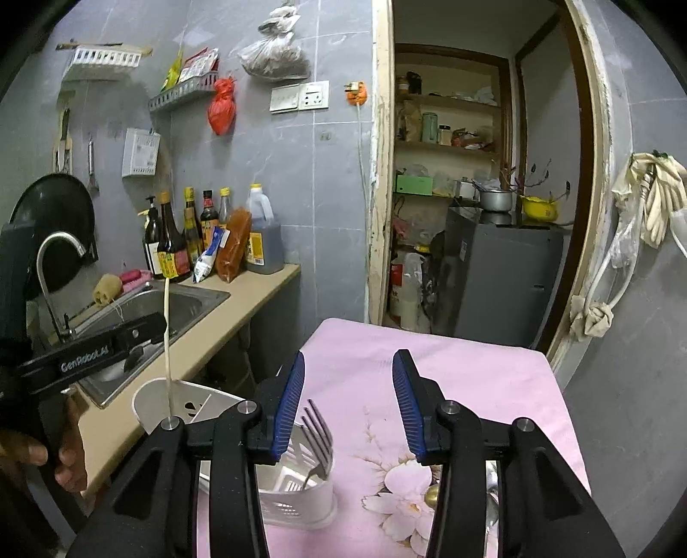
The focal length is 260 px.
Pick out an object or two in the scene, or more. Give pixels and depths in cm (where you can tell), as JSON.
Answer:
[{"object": "spoon", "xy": [491, 498]}, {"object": "pink floral cloth", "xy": [493, 384], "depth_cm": 35.4}]

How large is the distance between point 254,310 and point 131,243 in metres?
0.55

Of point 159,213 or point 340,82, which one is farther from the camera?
point 159,213

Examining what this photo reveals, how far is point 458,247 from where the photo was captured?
1.17m

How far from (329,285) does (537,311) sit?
1.03 metres

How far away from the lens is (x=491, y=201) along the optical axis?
3.803 feet

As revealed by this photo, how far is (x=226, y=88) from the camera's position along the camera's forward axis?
548 millimetres

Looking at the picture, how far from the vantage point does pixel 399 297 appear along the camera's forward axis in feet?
5.57

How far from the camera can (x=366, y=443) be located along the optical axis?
276 mm

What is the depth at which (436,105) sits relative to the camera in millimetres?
1538

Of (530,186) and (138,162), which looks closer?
(138,162)

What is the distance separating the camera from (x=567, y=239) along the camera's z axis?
85.6 cm

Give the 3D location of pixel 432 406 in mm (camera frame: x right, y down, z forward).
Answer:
(29, 39, 79)

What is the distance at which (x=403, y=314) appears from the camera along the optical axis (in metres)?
1.75

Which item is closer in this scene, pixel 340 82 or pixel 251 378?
pixel 340 82

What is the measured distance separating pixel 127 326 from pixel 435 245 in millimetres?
1680

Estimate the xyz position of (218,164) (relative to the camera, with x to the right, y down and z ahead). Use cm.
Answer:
(-40.7, -40.0, 70.8)

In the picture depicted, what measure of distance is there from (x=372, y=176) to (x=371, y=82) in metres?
0.27
